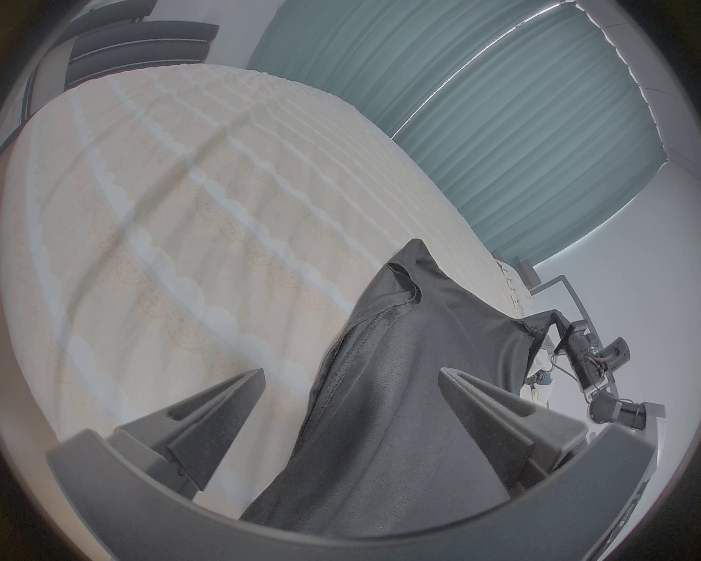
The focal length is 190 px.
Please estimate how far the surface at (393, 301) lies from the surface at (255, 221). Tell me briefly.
Approximately 153 mm.
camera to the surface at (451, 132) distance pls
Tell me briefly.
It's 1052 mm away.
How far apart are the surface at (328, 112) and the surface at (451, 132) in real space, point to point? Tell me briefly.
I'd say 1112 mm.
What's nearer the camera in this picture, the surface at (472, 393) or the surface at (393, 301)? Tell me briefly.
The surface at (472, 393) is closer.
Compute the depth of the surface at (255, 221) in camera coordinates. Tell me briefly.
Somewhere near 149 mm.
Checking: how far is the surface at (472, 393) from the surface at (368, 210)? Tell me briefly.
Somewhere around 268 mm.
